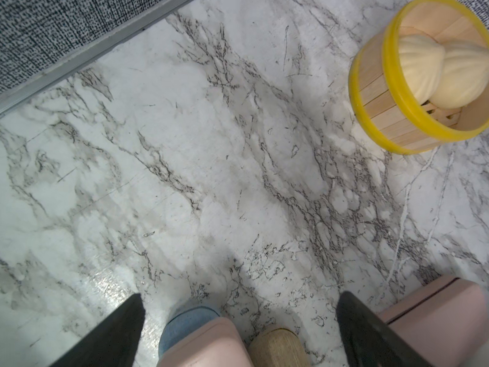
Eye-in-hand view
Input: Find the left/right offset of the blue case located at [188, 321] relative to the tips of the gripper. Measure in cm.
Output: 4 cm left to line up with the blue case located at [188, 321].
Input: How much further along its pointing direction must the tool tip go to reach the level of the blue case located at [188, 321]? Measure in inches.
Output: Still 2 in.
